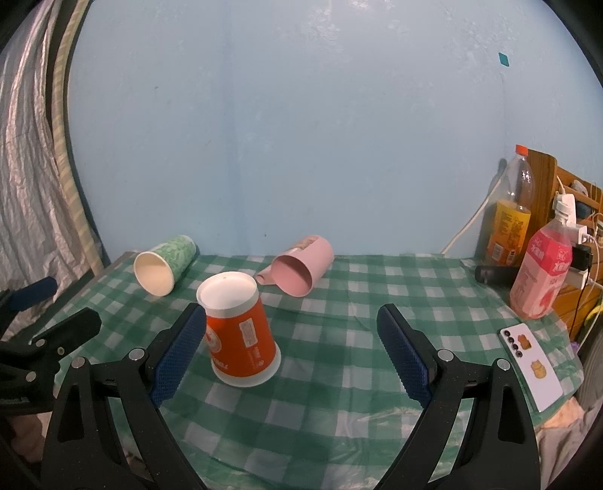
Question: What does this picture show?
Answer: It shows a table with a green and white checked cover, holding several cups, two bottles and a phone, with black gripper fingers in the foreground.

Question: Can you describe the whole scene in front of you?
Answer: A table covered with a green and white checked cloth stands against a light blue wall. An orange and white cup is standing upside down near a pink mug and a green patterned cup that both lie on their sides, while two bottles and a phone are on the right. Black gripper fingers with dark blue pads reach in from the bottom, and a shiny silvery sheet hangs on the left.

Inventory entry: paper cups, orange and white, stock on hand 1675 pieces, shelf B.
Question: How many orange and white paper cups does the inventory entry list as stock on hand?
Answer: 1675 pieces

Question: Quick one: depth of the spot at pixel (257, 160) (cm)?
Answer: 39.3

